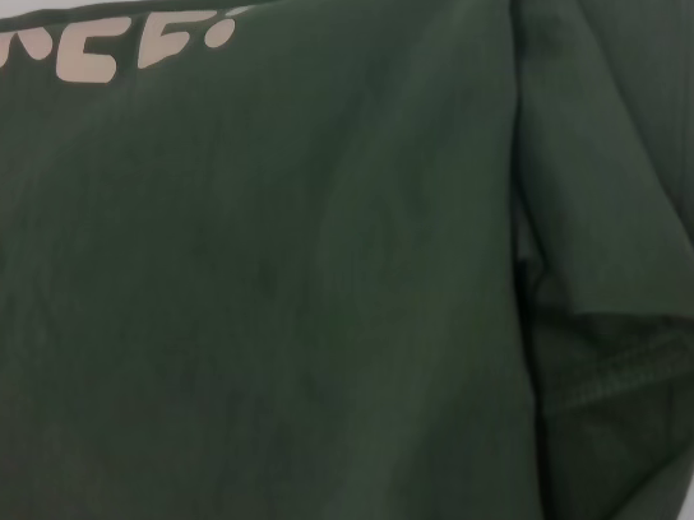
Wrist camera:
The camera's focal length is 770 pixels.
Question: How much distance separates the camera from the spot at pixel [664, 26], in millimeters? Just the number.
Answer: 264

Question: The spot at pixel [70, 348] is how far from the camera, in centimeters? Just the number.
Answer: 30.3

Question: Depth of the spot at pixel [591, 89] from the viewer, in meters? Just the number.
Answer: 0.253

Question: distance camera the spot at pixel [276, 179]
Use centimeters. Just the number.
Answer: 28.0

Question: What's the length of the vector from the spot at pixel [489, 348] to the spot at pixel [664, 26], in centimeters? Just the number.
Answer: 12.6

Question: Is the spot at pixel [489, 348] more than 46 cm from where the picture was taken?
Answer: No

